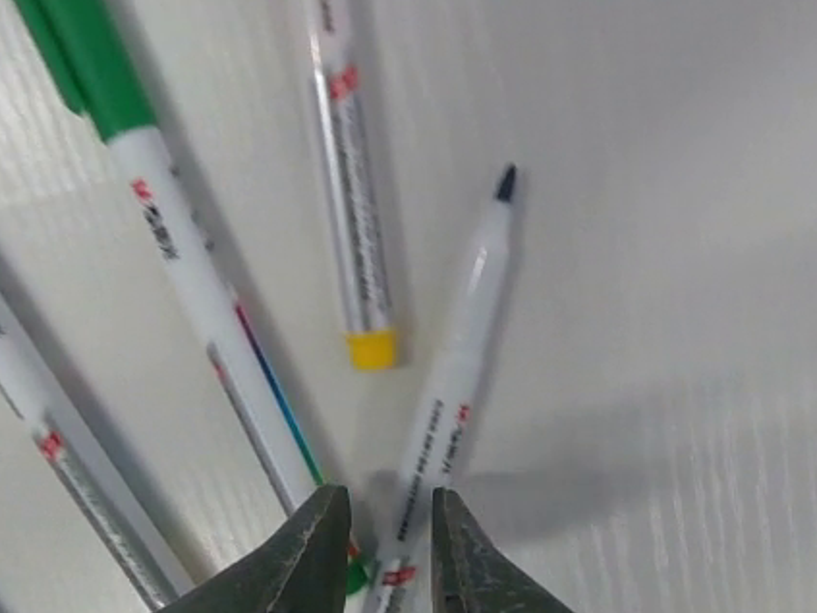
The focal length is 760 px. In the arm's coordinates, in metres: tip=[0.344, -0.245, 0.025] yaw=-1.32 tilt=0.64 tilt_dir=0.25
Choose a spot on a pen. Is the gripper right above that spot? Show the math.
Pen: at (443, 416)
Going straight down, the gripper lands at: (427, 494)
Error right in the picture ≈ 0.003 m
Error up in the picture ≈ 0.017 m
Picture right, in the arm's axes = (cos(yaw), sin(yaw)) = (cos(-1.32), sin(-1.32)) = (0.248, -0.969)
Picture up, in the arm's axes = (-sin(yaw), cos(yaw)) = (0.969, 0.248)
Move = error right * picture right + error up * picture up = 0.003 * (0.248, -0.969) + 0.017 * (0.969, 0.248) = (0.017, 0.001) m
New position = tip + move = (0.344, -0.245) + (0.017, 0.001) = (0.361, -0.244) m
Length of the move = sqrt(0.017^2 + 0.001^2) = 0.017 m
Lined up (within 0.02 m)? 0.017 < 0.02, so yes
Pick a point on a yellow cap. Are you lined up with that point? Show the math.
Yellow cap: at (373, 350)
Going straight down, the gripper lands at: (427, 494)
Error right in the picture ≈ -0.010 m
Error up in the picture ≈ 0.032 m
Picture right, in the arm's axes = (cos(yaw), sin(yaw)) = (cos(-1.32), sin(-1.32)) = (0.248, -0.969)
Picture up, in the arm's axes = (-sin(yaw), cos(yaw)) = (0.969, 0.248)
Move = error right * picture right + error up * picture up = -0.010 * (0.248, -0.969) + 0.032 * (0.969, 0.248) = (0.029, 0.018) m
New position = tip + move = (0.344, -0.245) + (0.029, 0.018) = (0.373, -0.227) m
Length of the move = sqrt(0.029^2 + 0.018^2) = 0.034 m
Lined up (within 0.02 m)? 0.034 >= 0.02, so no
